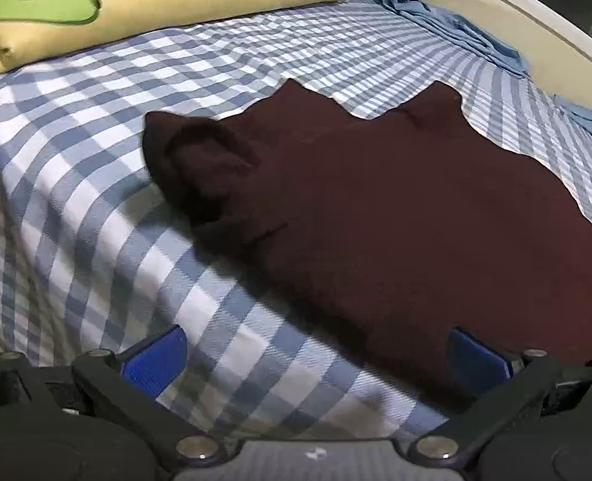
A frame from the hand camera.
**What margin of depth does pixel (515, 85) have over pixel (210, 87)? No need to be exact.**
The extra depth of pixel (515, 85) over pixel (210, 87) is 71 cm.

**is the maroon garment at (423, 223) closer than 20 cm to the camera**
Nope.

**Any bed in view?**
Yep.

